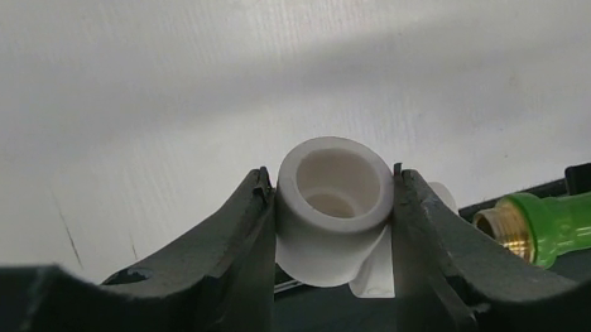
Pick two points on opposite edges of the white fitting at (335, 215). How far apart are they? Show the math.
Actual size ≈ 4.3 cm
Edge pixels: (335, 138), (335, 285)
Apparent size = 285 - 138 = 147 px
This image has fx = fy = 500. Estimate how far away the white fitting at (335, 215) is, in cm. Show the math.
Distance from the camera = focal length × actual size / apparent size = 500 × 4.3 / 147 = 14.6 cm
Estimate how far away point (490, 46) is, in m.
0.43
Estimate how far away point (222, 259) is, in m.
0.08
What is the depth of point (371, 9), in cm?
39.4
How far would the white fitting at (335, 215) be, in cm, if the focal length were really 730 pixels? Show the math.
Distance from the camera = focal length × actual size / apparent size = 730 × 4.3 / 147 = 21.4 cm
